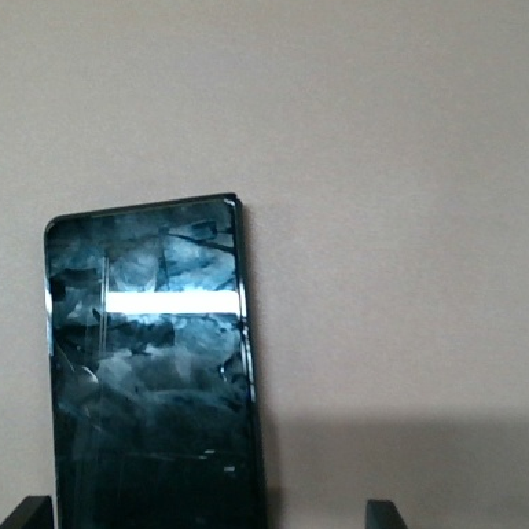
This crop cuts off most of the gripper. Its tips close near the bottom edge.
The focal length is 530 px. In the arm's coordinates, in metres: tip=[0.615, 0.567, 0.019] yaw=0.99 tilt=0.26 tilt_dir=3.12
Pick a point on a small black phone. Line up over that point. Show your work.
Small black phone: pixel (161, 506)
Where the gripper would land: (222, 502)
Gap right in the image ≈ -0.022 m
Gap up in the image ≈ -0.001 m
Image right, in the arm's axes = (cos(yaw), sin(yaw)) = (cos(0.99), sin(0.99)) = (0.549, 0.836)
Image up, in the arm's axes = (-sin(yaw), cos(yaw)) = (-0.836, 0.549)
Move = gap right × image right + gap up × image up = -0.022 × (0.549, 0.836) + (-0.001) × (-0.836, 0.549) = (-0.011, -0.019) m
Goal = tip + move = (0.615, 0.567) + (-0.011, -0.019) = (0.604, 0.548) m
Distance to move = √((-0.011)² + (-0.019)²) = 0.022 m
Lined up before moving (within 0.02 m)? 0.022 ≥ 0.02, so no
